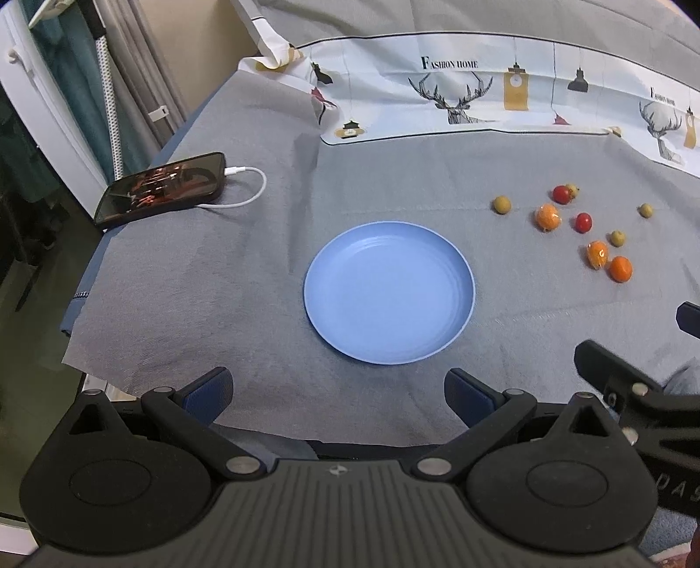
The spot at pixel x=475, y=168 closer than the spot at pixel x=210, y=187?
No.
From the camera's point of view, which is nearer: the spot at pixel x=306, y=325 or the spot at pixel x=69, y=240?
spot at pixel x=306, y=325
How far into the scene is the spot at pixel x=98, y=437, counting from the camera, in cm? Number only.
5.6
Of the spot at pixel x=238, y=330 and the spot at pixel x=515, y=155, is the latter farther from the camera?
Yes.
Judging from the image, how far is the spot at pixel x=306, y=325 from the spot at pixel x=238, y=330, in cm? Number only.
9.0
